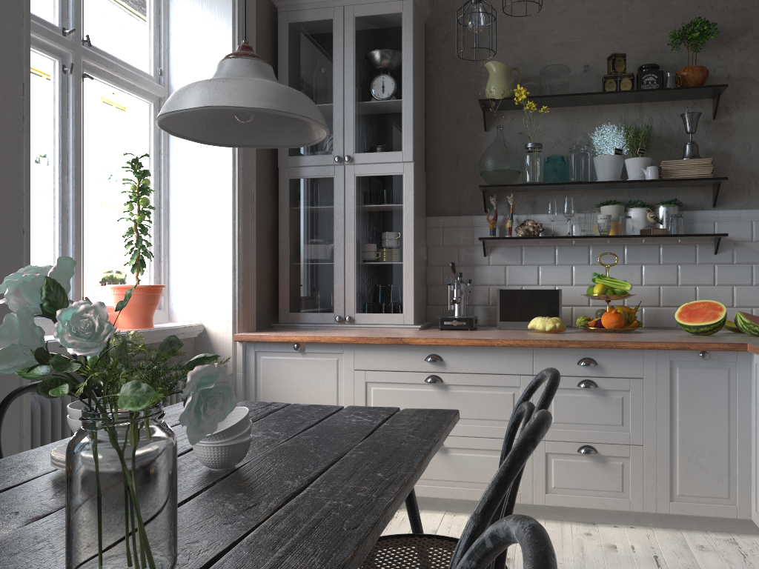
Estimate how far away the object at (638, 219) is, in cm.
369.8
